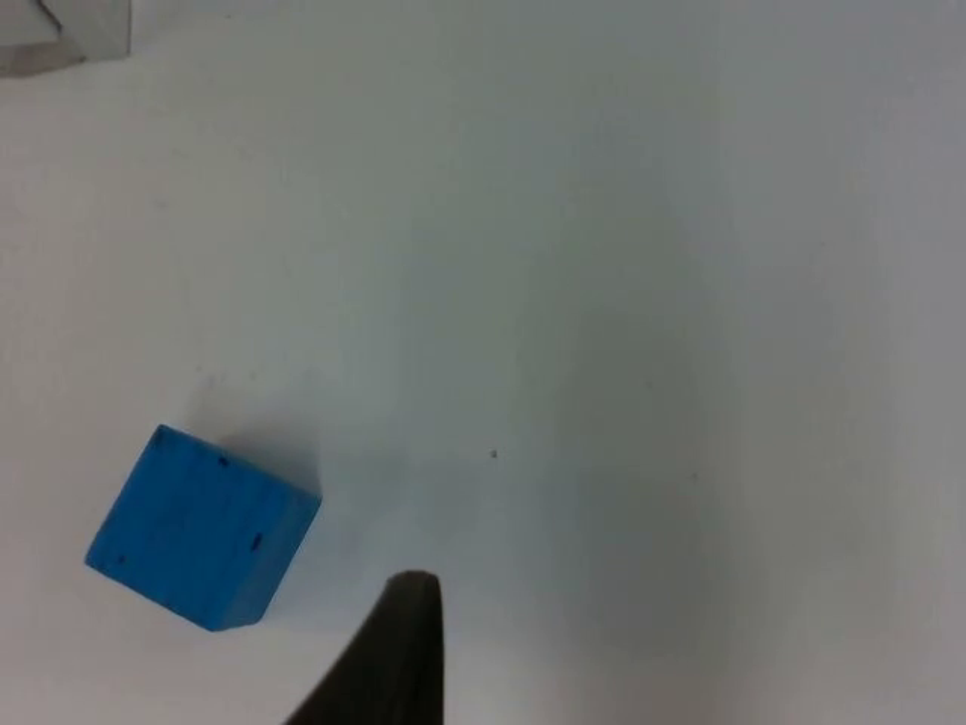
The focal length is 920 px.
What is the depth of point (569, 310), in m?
0.351
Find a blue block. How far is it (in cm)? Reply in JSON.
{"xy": [203, 532], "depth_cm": 29.2}
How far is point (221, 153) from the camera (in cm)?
37.5
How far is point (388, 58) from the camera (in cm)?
37.8
